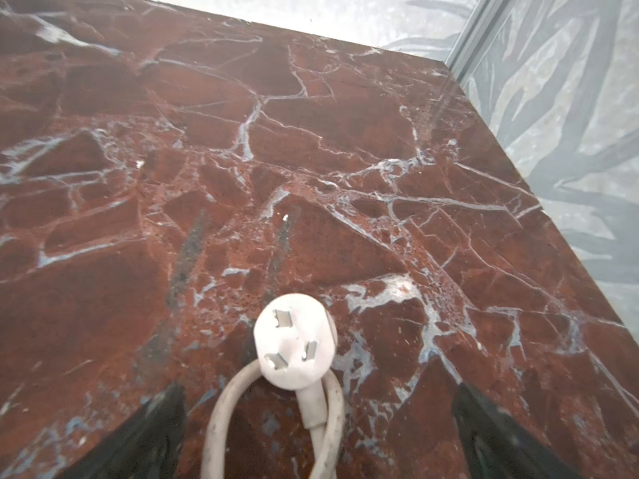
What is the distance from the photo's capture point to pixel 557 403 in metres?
0.16

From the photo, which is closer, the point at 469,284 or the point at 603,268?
the point at 469,284

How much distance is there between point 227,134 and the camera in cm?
21.5

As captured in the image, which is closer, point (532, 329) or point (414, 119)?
point (532, 329)

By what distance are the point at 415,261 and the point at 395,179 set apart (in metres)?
0.08

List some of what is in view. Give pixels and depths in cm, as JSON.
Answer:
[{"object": "white three-prong plug", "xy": [295, 342], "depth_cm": 11.2}]

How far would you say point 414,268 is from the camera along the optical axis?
0.19 meters

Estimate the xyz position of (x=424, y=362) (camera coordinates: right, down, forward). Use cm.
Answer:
(5.9, 6.5, 15.3)

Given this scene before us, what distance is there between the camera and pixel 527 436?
0.219 feet

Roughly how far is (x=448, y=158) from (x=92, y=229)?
0.950 feet

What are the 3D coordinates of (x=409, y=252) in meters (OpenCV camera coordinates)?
(0.064, 0.009, 0.193)

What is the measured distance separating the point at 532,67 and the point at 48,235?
480 millimetres

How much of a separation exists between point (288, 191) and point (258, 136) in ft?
0.19

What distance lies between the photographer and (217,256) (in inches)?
6.23

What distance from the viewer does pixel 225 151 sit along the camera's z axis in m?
0.20

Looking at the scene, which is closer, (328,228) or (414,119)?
(328,228)

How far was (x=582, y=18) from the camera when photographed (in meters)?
0.28

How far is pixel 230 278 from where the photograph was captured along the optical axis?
15.3cm
